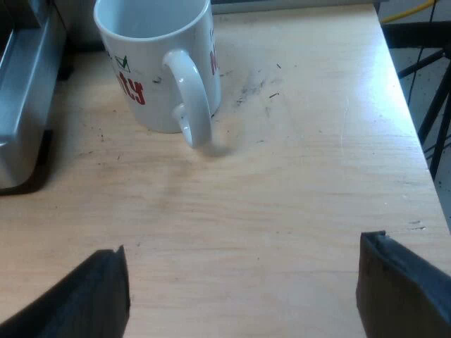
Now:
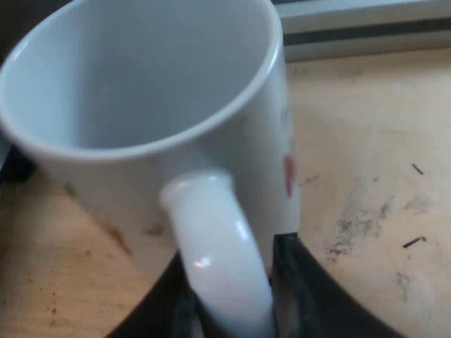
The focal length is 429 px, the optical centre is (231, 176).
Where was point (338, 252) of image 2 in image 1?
[240, 101]
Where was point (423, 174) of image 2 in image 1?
[280, 68]
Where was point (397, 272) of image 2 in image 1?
[265, 107]
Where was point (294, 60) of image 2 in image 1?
[218, 13]
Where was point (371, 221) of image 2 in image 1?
[256, 88]
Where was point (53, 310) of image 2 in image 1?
[102, 135]
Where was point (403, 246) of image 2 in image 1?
[269, 97]
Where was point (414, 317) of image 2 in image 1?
[271, 122]
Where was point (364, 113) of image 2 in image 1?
[255, 41]
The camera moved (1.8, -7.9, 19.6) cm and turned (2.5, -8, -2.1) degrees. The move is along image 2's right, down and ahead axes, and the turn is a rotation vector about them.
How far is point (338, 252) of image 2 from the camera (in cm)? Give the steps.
Match in image 1: (240, 101)
Lens distortion: small
Corrected for the turn = (240, 101) rotated by (-2.5, 8, 2.1) degrees = (303, 121)
Disparity in y = 121 - 252 = -131 px
Pixels from centre = 121 - 176 = -55 px
Depth = (focal length * move down - pixels from centre * move ahead) / disparity = (429 * (-7.9) - (-55) * 19.6) / (-131) = (-3389.1 - (-1078)) / (-131) = -2311.1 / (-131) = 17.6 cm
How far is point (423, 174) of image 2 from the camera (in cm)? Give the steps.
Match in image 1: (280, 68)
Lens distortion: small
Corrected for the turn = (280, 68) rotated by (-2.5, 8, 2.1) degrees = (345, 88)
Disparity in y = 88 - 174 = -86 px
Pixels from centre = 88 - 176 = -88 px
Depth = (focal length * move down - pixels from centre * move ahead) / disparity = (429 * (-7.9) - (-88) * 19.6) / (-86) = (-3389.1 - (-1724.8)) / (-86) = -1664.3 / (-86) = 19.4 cm
